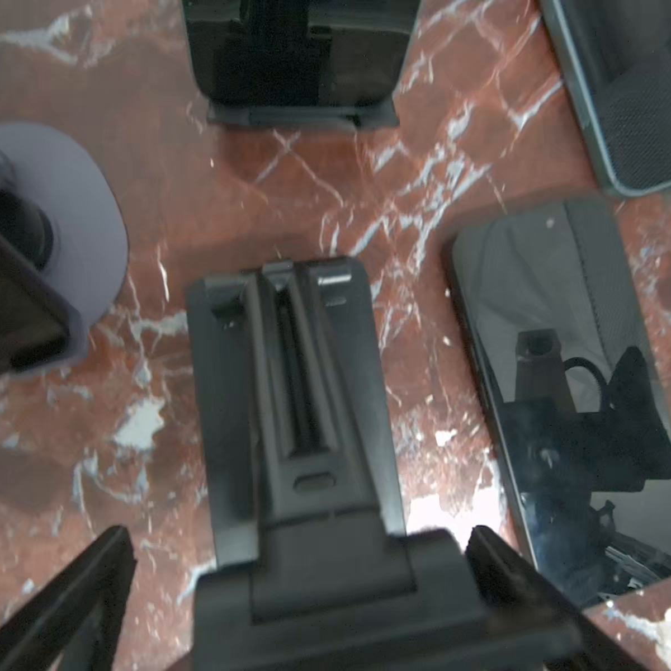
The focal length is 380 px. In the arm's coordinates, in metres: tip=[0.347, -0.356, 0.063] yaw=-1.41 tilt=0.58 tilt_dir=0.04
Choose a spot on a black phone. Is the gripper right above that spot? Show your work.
Black phone: pixel (571, 378)
Going straight down, the gripper lands at: (296, 552)
Offset right in the picture: about 0.114 m
Offset up in the picture: about 0.040 m
Picture right, in the arm's axes = (cos(yaw), sin(yaw)) = (cos(-1.41), sin(-1.41)) = (0.160, -0.987)
Picture up, in the arm's axes = (-sin(yaw), cos(yaw)) = (0.987, 0.160)
Move = offset right * picture right + offset up * picture up = 0.114 * (0.160, -0.987) + 0.040 * (0.987, 0.160) = (0.058, -0.106) m
New position = tip + move = (0.347, -0.356) + (0.058, -0.106) = (0.405, -0.462) m
Distance to move = sqrt(0.058^2 + (-0.106)^2) = 0.121 m
Lined up (within 0.02 m)? 0.121 >= 0.02, so no
